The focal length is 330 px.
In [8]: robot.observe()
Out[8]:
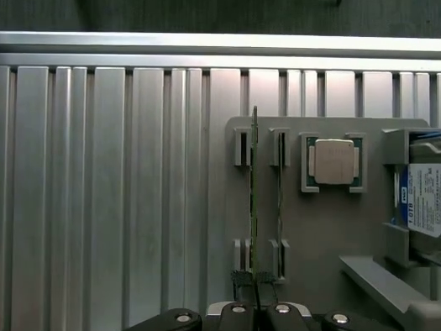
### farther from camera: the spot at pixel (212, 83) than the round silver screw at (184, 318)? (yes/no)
yes

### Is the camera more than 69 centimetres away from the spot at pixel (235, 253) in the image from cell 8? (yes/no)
no

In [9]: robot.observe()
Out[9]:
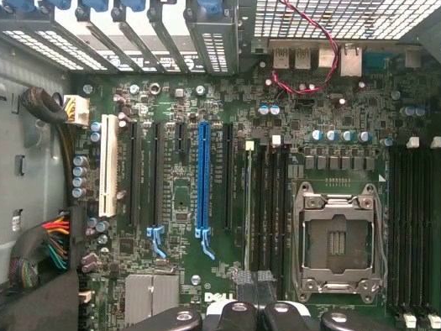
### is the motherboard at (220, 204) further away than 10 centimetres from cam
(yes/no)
yes

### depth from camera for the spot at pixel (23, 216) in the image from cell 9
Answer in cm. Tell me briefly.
Depth: 24.7 centimetres.

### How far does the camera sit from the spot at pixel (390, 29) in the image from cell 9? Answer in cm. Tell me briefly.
About 22.9 centimetres.

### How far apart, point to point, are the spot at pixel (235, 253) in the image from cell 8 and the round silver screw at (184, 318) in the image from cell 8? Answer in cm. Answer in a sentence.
They're about 22.0 centimetres apart.

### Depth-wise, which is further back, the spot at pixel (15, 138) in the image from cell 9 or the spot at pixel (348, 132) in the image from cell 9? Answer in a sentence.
I'd go with the spot at pixel (348, 132) in the image from cell 9.

